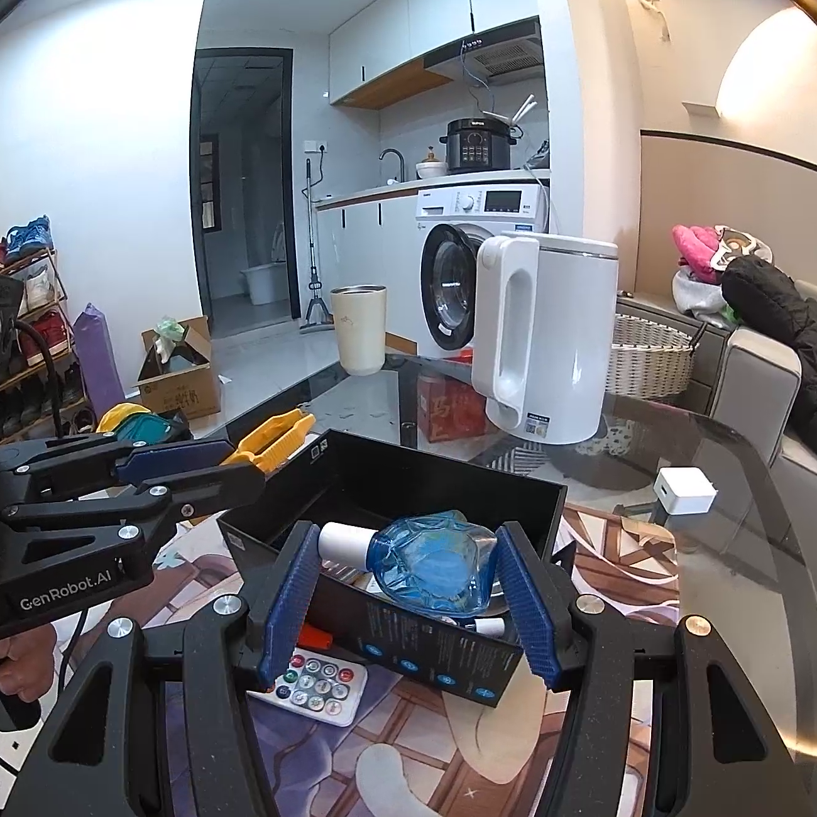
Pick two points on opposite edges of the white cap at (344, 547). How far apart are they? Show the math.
Actual size ≈ 1.2 cm
Edge pixels: (340, 564), (350, 525)
Apparent size = sqrt((350 - 340)^2 + (564 - 525)^2) = 40 px
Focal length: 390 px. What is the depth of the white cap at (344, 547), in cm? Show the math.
Distance from the camera = focal length * actual size / apparent size = 390 * 1.2 / 40 = 11.7 cm
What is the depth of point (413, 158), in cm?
200.3
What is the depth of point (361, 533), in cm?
11.5
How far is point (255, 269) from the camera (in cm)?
317.7
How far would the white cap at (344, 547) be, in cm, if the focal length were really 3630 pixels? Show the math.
Distance from the camera = focal length * actual size / apparent size = 3630 * 1.2 / 40 = 108.9 cm
